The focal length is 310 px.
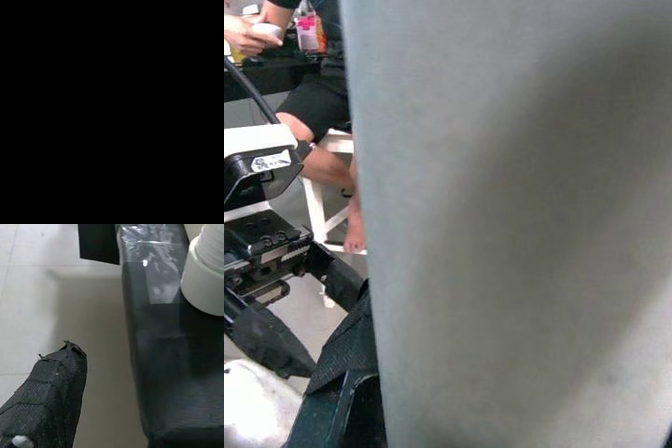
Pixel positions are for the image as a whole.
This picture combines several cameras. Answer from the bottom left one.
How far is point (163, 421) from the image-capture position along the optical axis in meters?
0.16

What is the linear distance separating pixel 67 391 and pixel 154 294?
0.15m

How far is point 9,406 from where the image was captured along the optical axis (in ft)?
0.24

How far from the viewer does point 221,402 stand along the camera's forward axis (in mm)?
159

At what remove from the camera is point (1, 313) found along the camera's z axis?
3.794 ft

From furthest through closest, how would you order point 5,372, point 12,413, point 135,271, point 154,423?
point 5,372, point 135,271, point 154,423, point 12,413

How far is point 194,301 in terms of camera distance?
0.666 ft

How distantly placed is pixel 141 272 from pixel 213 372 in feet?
0.33

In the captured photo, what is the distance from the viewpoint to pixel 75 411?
0.09 meters

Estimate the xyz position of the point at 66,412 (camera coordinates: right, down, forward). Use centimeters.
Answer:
(-1.2, 2.0, 8.2)

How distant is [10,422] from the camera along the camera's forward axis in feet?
0.22

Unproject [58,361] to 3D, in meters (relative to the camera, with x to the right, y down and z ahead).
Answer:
(-0.015, 0.007, 0.087)

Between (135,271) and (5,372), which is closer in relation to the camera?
(135,271)

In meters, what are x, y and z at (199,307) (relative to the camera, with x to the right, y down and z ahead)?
(0.060, -0.019, 0.202)

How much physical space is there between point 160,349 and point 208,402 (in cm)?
4.5

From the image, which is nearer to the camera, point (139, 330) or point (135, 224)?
point (139, 330)

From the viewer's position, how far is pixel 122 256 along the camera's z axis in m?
0.26

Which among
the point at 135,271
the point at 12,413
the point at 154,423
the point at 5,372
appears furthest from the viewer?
the point at 5,372

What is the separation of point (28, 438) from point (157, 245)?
0.756 ft

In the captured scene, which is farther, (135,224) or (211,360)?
(135,224)

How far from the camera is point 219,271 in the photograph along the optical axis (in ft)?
0.59

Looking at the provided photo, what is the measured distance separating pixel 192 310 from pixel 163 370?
0.182ft
